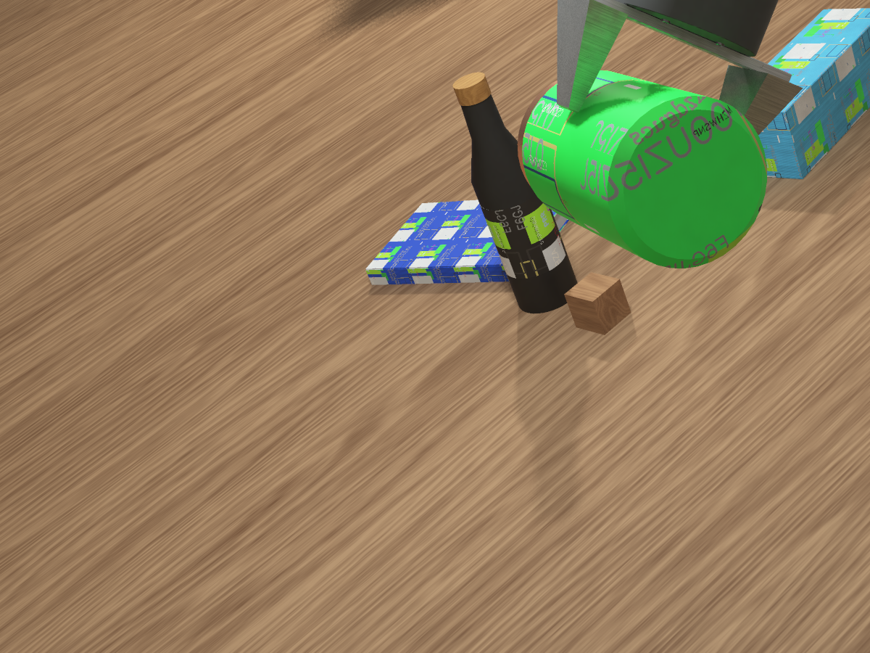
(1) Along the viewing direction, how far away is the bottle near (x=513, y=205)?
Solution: 1.4 m
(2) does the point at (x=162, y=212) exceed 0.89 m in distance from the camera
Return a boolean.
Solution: true
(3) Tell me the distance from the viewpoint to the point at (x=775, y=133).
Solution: 1.5 m
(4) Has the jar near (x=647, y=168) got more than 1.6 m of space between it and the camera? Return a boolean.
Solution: false
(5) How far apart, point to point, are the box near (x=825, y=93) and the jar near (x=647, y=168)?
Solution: 0.8 m
